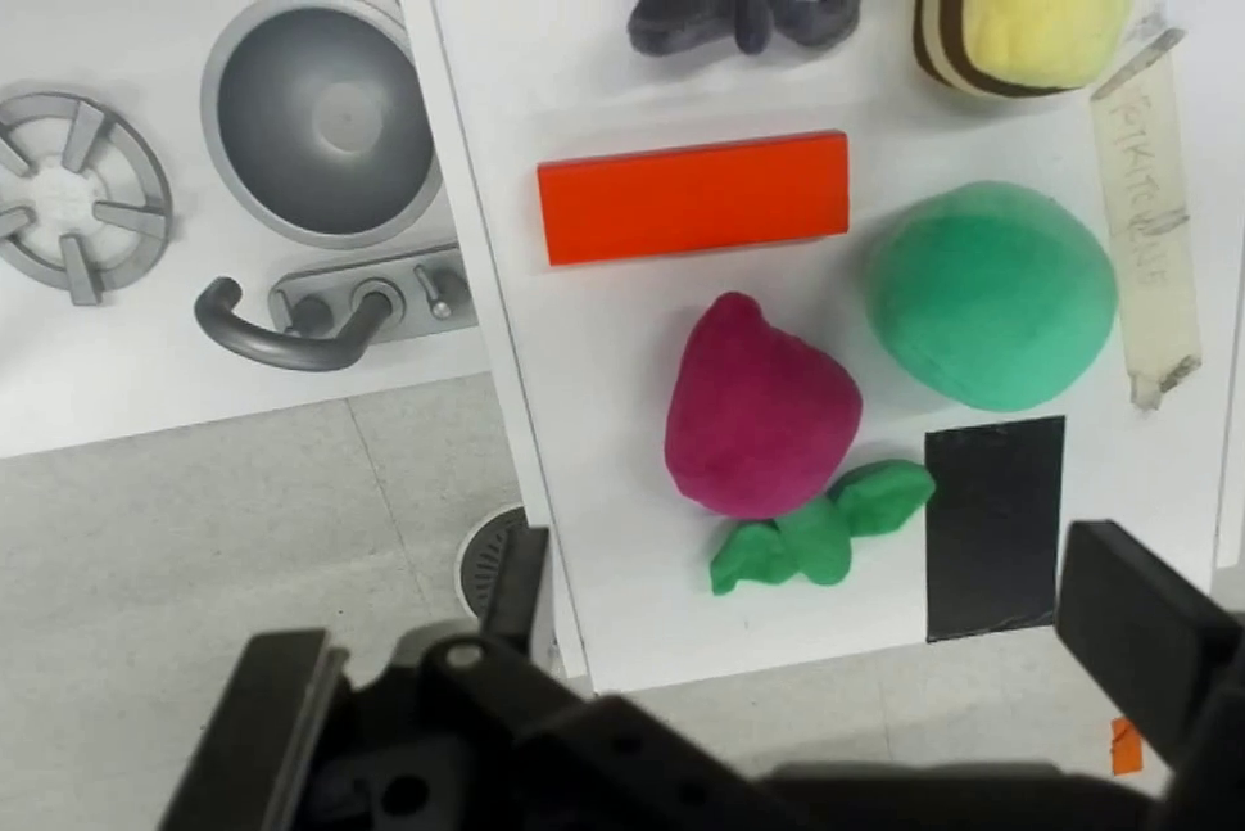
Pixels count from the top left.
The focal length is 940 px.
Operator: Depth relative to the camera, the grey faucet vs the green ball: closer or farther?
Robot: farther
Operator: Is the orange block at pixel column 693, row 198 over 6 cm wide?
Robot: no
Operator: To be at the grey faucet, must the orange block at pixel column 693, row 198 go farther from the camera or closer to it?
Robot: farther
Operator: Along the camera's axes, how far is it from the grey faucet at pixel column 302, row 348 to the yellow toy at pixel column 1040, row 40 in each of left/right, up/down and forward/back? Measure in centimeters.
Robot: right: 29.3 / up: 4.1 / back: 30.0
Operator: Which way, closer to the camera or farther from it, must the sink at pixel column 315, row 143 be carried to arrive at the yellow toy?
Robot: closer
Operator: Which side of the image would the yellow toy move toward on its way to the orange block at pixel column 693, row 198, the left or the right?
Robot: left
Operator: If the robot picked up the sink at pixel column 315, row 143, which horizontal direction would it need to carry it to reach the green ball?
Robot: right
